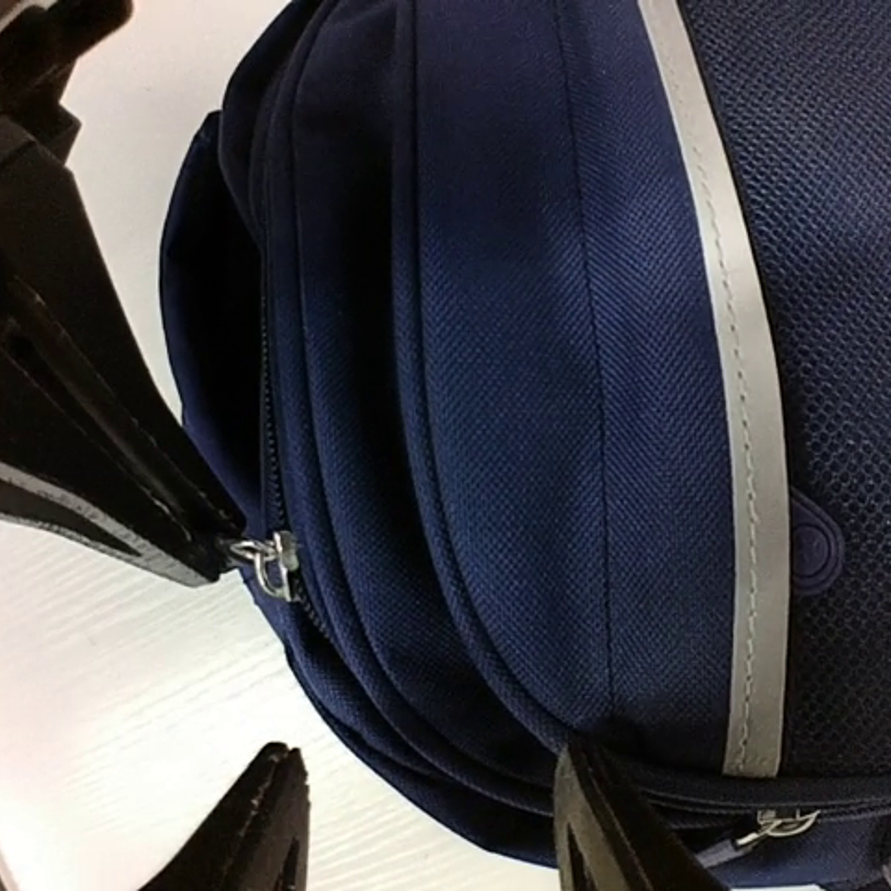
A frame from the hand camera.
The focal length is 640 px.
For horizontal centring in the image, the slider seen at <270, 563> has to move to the right.
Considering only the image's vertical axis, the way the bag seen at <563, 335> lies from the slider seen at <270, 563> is up.
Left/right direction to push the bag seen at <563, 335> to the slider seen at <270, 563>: left.
